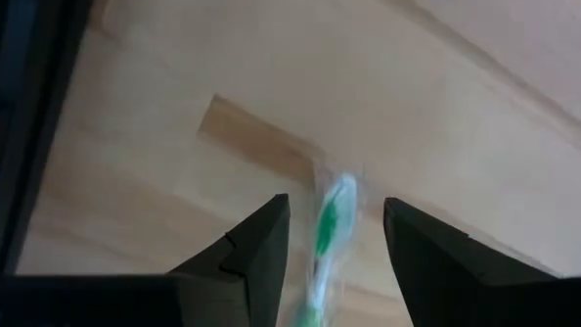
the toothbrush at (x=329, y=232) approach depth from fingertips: 1.7 cm
